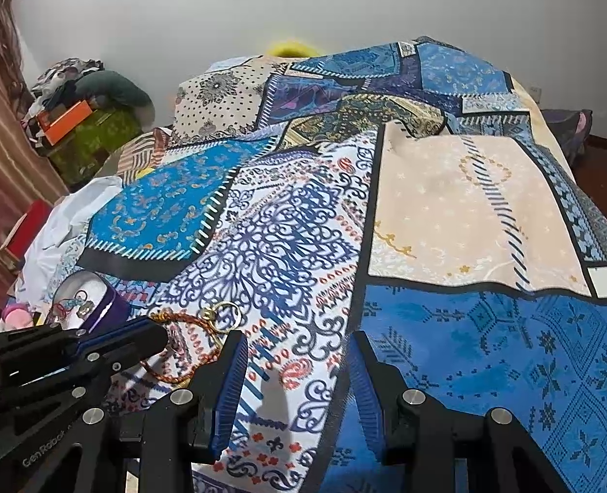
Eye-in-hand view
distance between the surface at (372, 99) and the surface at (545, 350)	17 inches.
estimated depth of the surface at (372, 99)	17 inches.
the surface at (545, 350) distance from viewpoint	4 inches.
